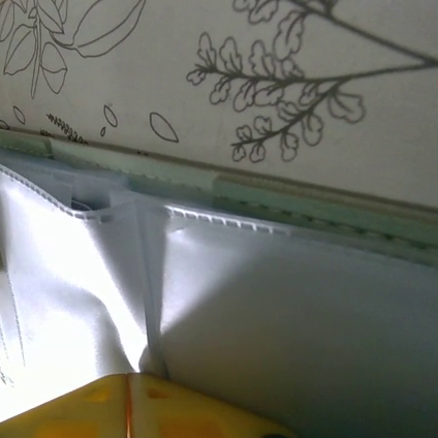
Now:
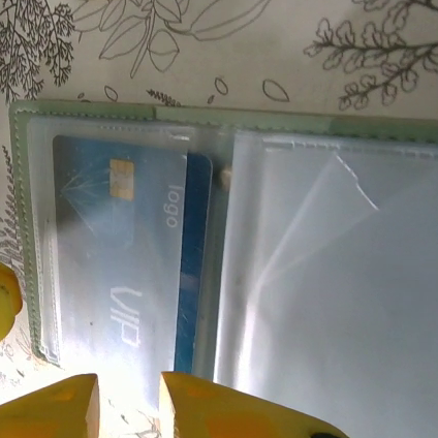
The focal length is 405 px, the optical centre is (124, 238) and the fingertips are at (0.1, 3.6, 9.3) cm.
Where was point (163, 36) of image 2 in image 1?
[51, 50]
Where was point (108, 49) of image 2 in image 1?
[9, 63]
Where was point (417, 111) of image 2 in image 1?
[325, 175]
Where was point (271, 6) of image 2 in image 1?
[146, 14]
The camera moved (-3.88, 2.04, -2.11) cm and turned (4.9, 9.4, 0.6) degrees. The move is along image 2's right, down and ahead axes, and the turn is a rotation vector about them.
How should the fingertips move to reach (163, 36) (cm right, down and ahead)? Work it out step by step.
Same point in image 1: (51, 50)
Lens distortion: small
With the camera's turn undone = (51, 50) rotated by (-4.9, -9.4, -0.6) degrees = (-18, 85)
Disparity in x = -18 - 163 = -181 px
Pixels from centre = -18 - 124 = -142 px
Depth = (focal length * move right - pixels from centre * move ahead) / disparity = (405 * (-3.88) - (-142) * (-2.11)) / (-181) = (-1571.4 - 299.62) / (-181) = -1871.02 / (-181) = 10.3 cm
Right of the camera = (x - centre x) * depth / focal length = (163 - 124) * 10.3 / 405 = 1.0 cm
Down from the camera = (y - centre y) * depth / focal length = (36 - 238) * 10.3 / 405 = -5.1 cm
From the fingertips = (right, down, depth) - fingertips = (1.0, -5.1, 10.3) - (0.1, 3.6, 9.3) = (0.9, -8.7, 1.0) cm
Between the fingers? no
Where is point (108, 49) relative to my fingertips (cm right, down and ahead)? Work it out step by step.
Same point in image 1: (9, 63)
Lens distortion: small
With the camera's turn undone = (9, 63) rotated by (-4.9, -9.4, -0.6) degrees = (-63, 95)
Disparity in x = -63 - 108 = -171 px
Pixels from centre = -63 - 124 = -187 px
Depth = (focal length * move right - pixels from centre * move ahead) / disparity = (405 * (-3.88) - (-187) * (-2.11)) / (-171) = (-1571.4 - 394.57) / (-171) = -1965.97 / (-171) = 11.5 cm
Right of the camera = (x - centre x) * depth / focal length = (108 - 124) * 11.5 / 405 = -0.5 cm
Down from the camera = (y - centre y) * depth / focal length = (49 - 238) * 11.5 / 405 = -5.4 cm
From the fingertips = (right, down, depth) - fingertips = (-0.5, -5.4, 11.5) - (0.1, 3.6, 9.3) = (-0.6, -9.0, 2.2) cm
Between the fingers? no
